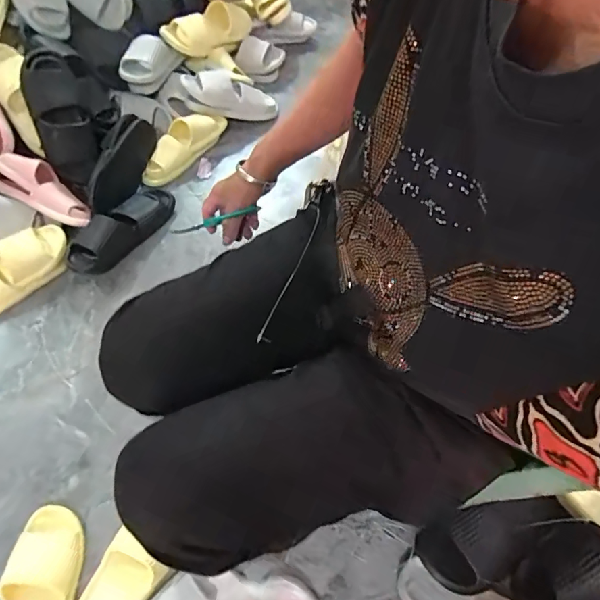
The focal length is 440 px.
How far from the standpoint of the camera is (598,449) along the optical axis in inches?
6.98

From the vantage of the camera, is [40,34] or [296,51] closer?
[40,34]

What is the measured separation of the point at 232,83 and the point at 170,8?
29.8 centimetres

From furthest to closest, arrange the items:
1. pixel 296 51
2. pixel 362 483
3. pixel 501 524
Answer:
1. pixel 296 51
2. pixel 501 524
3. pixel 362 483

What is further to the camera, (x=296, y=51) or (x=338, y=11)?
(x=338, y=11)

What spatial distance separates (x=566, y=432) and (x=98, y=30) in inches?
55.82

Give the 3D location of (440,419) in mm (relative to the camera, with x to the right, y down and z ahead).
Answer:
(135, 114, 417)

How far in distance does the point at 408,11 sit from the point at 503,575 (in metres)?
0.731

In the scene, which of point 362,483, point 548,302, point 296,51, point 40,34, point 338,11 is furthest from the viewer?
point 338,11

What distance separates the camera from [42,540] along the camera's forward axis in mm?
704

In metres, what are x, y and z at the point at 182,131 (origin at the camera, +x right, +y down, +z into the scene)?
(-0.324, -0.466, 1.206)

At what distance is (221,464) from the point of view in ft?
1.333

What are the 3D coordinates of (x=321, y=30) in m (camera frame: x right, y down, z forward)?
(0.084, -1.060, 1.713)

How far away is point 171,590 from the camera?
0.652 metres

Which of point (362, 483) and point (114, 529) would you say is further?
point (114, 529)

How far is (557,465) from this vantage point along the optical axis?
21.0cm

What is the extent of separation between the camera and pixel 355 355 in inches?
17.75

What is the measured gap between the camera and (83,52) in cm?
115.0

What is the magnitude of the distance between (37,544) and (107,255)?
0.567 meters

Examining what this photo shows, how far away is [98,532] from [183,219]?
716 millimetres

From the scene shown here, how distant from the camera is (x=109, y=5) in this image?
1179mm

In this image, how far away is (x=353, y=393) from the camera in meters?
0.443

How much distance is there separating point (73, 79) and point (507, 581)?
134.5cm
